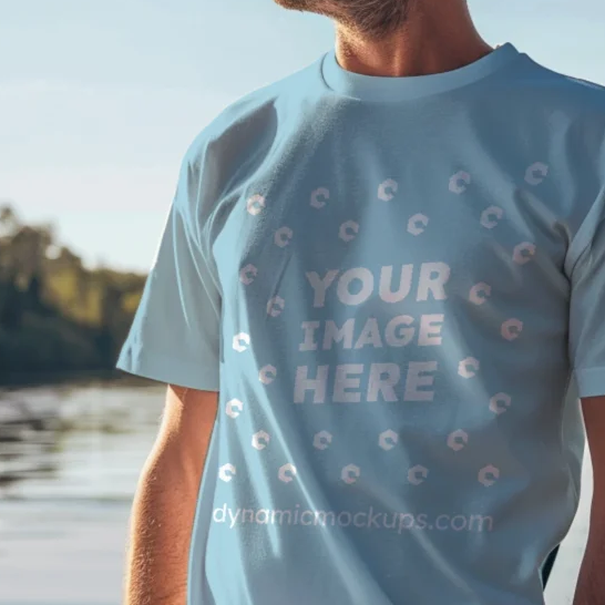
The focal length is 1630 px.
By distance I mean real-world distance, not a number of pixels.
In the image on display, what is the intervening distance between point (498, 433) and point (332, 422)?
0.15m

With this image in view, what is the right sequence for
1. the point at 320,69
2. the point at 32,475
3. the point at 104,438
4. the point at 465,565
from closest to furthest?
the point at 465,565 → the point at 320,69 → the point at 32,475 → the point at 104,438

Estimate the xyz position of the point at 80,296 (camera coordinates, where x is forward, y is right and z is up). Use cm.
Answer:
(5204, -703, 20)

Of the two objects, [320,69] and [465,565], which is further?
[320,69]

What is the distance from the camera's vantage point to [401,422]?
148 centimetres

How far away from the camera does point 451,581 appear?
4.73 ft

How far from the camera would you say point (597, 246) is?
1468mm

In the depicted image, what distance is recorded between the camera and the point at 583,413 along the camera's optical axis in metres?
1.51

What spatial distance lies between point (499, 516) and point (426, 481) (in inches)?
2.8

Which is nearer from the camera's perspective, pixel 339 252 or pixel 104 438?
pixel 339 252

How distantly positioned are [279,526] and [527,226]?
36 centimetres

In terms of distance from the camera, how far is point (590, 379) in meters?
1.47

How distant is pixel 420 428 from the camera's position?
148cm

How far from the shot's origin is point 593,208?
1.46m

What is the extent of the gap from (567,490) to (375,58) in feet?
1.58

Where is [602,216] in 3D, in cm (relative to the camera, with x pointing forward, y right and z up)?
(147, 27, 8)

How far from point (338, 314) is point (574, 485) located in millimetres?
275

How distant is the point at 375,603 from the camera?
144 centimetres

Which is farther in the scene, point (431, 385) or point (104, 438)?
point (104, 438)

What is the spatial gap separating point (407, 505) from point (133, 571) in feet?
1.33

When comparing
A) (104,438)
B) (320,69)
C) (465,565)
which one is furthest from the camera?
(104,438)

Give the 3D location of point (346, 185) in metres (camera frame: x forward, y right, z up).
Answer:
(1.59, 0.04, 0.11)

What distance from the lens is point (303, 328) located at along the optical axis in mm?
1553
